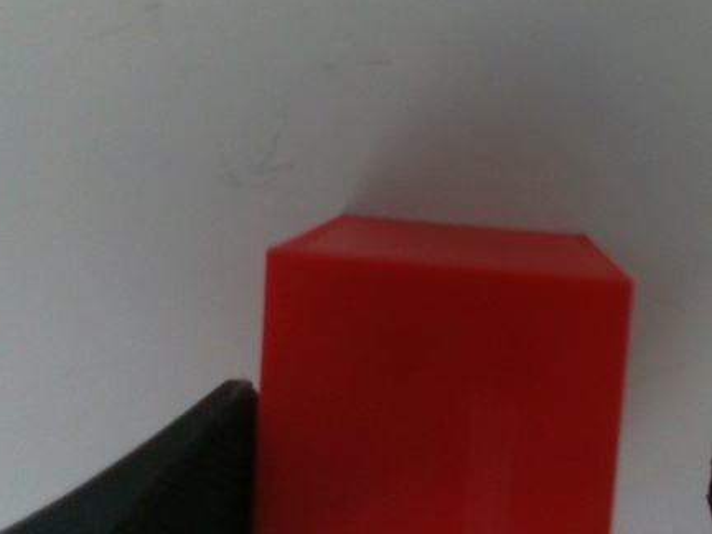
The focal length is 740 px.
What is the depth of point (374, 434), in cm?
10.1
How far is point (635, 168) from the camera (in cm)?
14.5
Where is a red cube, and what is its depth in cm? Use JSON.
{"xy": [445, 328], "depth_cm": 9.9}
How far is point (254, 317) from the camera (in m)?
0.150
